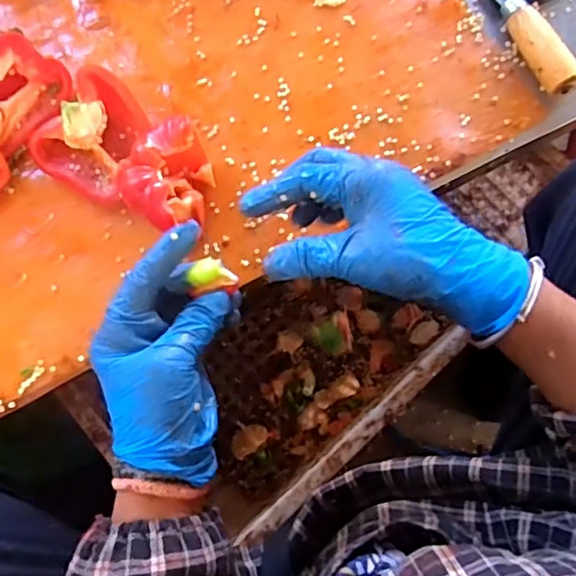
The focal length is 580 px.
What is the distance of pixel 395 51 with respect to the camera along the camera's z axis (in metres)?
0.52

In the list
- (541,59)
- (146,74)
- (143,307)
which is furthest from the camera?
(146,74)

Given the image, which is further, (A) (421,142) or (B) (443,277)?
(A) (421,142)

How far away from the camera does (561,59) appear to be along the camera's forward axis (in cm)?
47.3

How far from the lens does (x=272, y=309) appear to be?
86.5 cm

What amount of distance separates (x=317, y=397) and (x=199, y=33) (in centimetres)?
48.7

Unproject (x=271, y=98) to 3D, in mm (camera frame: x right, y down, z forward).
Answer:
(-15, -175, 526)

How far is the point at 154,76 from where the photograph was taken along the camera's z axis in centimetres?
53.7

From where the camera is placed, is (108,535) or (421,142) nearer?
(108,535)

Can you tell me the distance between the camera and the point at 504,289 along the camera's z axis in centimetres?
32.8

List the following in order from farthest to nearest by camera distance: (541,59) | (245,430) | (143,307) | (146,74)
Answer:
(245,430) > (146,74) > (541,59) > (143,307)

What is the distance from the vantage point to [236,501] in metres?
0.77

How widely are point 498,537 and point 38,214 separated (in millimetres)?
447

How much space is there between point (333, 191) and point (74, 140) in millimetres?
268

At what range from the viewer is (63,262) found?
0.50m

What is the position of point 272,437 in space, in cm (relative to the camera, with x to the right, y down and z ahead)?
(-2.0, 20.4, 80.7)

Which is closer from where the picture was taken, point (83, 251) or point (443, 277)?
point (443, 277)

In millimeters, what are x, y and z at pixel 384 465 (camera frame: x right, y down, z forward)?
(75, 136, 446)

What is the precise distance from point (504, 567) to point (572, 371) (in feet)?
0.40

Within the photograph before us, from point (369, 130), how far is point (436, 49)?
0.10 meters

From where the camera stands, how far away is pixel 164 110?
0.53 metres

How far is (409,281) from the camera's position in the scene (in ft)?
1.08

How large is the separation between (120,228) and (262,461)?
1.403 feet
